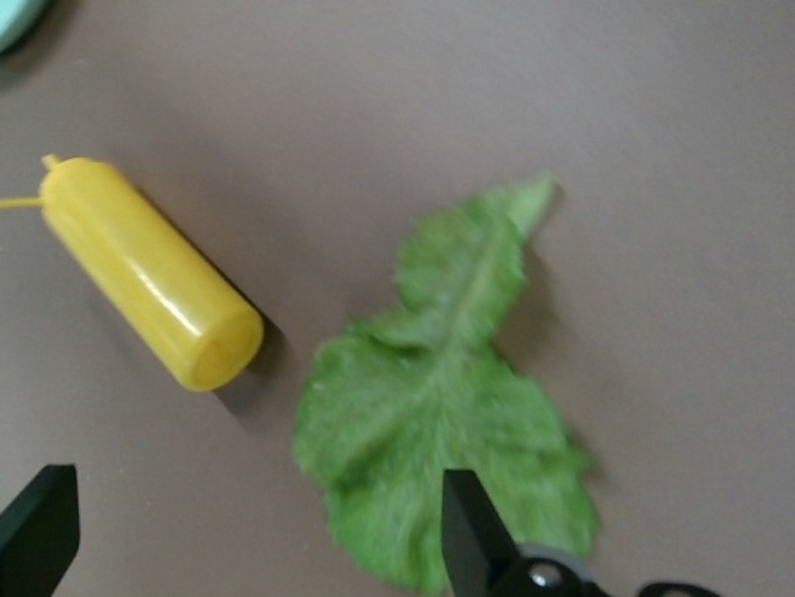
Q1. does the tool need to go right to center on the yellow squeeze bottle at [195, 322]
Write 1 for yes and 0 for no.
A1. 0

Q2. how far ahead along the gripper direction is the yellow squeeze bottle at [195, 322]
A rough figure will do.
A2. 0.12 m

